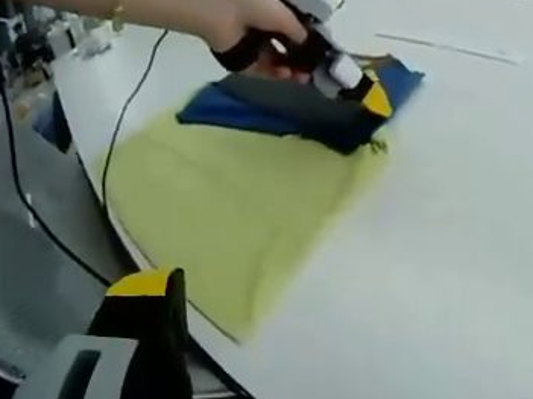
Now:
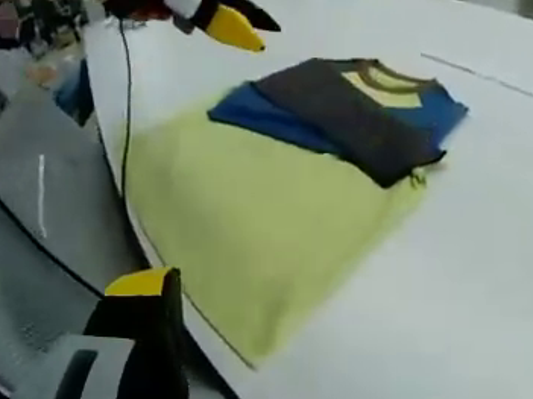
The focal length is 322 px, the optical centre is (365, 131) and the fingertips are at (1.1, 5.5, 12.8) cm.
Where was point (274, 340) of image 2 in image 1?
[253, 313]
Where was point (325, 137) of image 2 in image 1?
[286, 121]
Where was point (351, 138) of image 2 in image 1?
[311, 119]
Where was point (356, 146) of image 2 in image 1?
[316, 125]
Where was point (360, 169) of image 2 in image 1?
[321, 143]
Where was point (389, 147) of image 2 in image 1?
[349, 122]
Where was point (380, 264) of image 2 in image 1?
[350, 229]
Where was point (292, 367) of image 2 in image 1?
[276, 341]
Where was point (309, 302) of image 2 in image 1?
[284, 274]
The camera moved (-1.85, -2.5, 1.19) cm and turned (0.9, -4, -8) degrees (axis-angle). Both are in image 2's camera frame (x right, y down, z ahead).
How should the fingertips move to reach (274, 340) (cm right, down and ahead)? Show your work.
Match in image 1: (253, 313)
Lens distortion: too large to triangulate
Estimated depth ≈ 18.9 cm
Right of the camera ≈ -6.5 cm
Down from the camera ≈ 15.0 cm
From the fingertips = (right, down, depth) − fingertips = (-6.5, 15.0, 18.9) − (1.1, 5.5, 12.8) = (-7.6, 9.5, 6.1) cm
Between the fingers? no
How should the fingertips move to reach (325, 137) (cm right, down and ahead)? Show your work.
Match in image 1: (286, 121)
Lens distortion: small
With the camera's turn undone = (286, 121) rotated by (-0.9, 4, 8) degrees = (311, 117)
Parallax in y = 117 − 137 = -20 px
Pixels from centre = 117 − 131 = -14 px
Depth = (focal length × move down − pixels from centre × move ahead) / parallax = (322 × (-2.5) − (-14) × 1.19) / (-20) = (-805 − (-16.66)) / (-20) = -788.34 / (-20) = 39.4 cm
Right of the camera = (x − centre x) × depth / focal length = (325 − 365) × 39.4 / 322 = -4.9 cm
Down from the camera = (y − centre y) × depth / focal length = (137 − 131) × 39.4 / 322 = 0.7 cm
From the fingertips = (right, down, depth) − fingertips = (-4.9, 0.7, 39.4) − (1.1, 5.5, 12.8) = (-6.0, -4.8, 26.6) cm
Between the fingers? no
